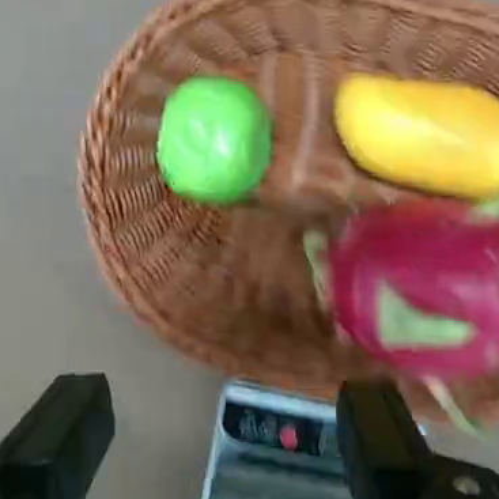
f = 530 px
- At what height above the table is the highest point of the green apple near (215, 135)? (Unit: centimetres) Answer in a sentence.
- It reaches 7.6 cm.
